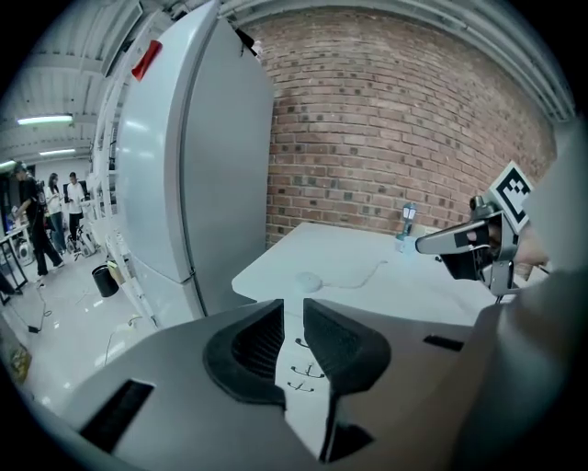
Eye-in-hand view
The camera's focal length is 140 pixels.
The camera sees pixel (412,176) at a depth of 55.9 cm.
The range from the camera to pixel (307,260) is 35.6 cm.
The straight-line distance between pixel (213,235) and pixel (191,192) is 15.0 cm.
